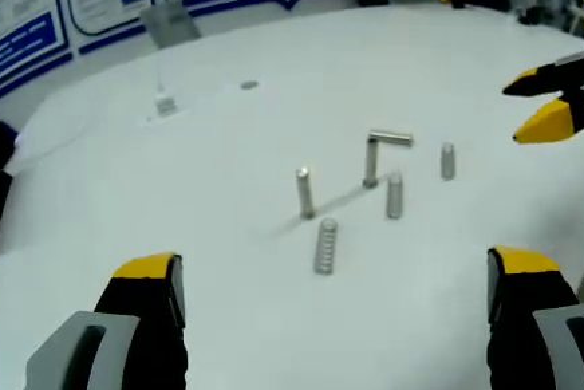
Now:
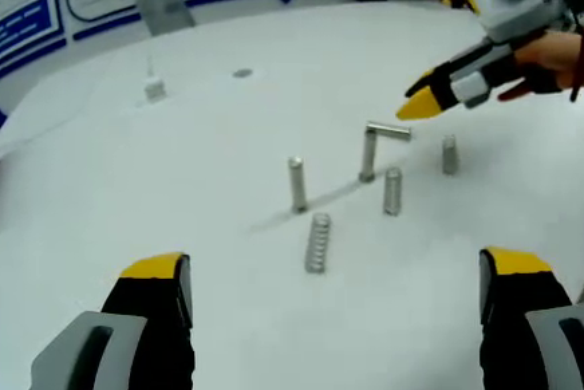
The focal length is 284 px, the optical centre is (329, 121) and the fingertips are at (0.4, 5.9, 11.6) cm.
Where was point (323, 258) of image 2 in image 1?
[331, 260]
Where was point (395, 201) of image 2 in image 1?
[398, 205]
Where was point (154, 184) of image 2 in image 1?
[167, 196]
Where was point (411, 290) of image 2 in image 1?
[415, 288]
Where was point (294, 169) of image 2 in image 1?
[301, 179]
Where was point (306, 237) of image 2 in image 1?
[314, 242]
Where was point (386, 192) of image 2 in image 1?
[389, 197]
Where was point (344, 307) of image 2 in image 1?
[351, 306]
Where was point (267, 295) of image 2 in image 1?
[278, 297]
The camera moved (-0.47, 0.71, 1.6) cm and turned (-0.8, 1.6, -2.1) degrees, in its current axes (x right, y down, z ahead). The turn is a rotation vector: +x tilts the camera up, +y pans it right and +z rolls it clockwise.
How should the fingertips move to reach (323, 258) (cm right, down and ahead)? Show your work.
Same point in image 1: (331, 260)
Lens distortion: too large to triangulate
Depth ≈ 21.1 cm
Right of the camera ≈ -0.5 cm
Down from the camera ≈ 11.0 cm
From the fingertips = (right, down, depth) - fingertips = (-0.5, 11.0, 21.1) - (0.4, 5.9, 11.6) = (-0.9, 5.1, 9.5) cm
Between the fingers? no
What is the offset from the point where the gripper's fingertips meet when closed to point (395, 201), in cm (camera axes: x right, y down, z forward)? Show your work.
Same point in image 1: (398, 205)
Lens distortion: too large to triangulate
Depth ≈ 25.6 cm
Right of the camera ≈ 6.3 cm
Down from the camera ≈ 7.5 cm
From the fingertips = (right, down, depth) - fingertips = (6.3, 7.5, 25.6) - (0.4, 5.9, 11.6) = (5.9, 1.6, 14.0) cm
Between the fingers? no
